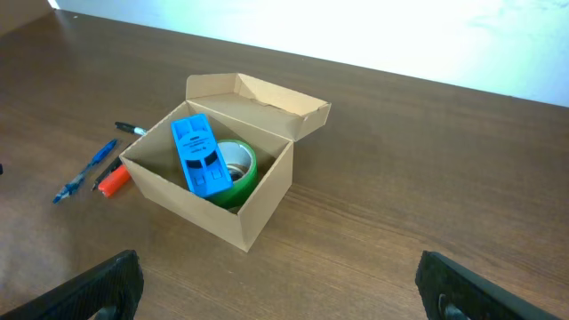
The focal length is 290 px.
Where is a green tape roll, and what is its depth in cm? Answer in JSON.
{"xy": [237, 154], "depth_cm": 43.1}
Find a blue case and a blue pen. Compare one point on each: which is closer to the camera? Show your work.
Blue case: pixel (208, 178), depth ≈ 37.2 cm
Blue pen: pixel (69, 188), depth ≈ 46.2 cm
Comparison: 37.2 < 46.2
Answer: blue case
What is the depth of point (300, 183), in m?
0.47
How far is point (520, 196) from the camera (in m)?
0.46
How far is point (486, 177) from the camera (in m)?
0.48
